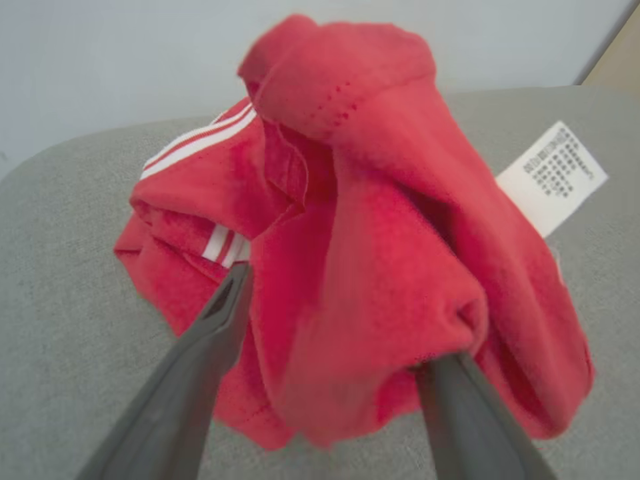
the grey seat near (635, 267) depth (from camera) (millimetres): 266
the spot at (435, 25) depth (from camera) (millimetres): 529
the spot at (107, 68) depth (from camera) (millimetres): 375
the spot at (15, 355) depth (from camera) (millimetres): 142
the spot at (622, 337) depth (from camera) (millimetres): 217
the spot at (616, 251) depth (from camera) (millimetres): 271
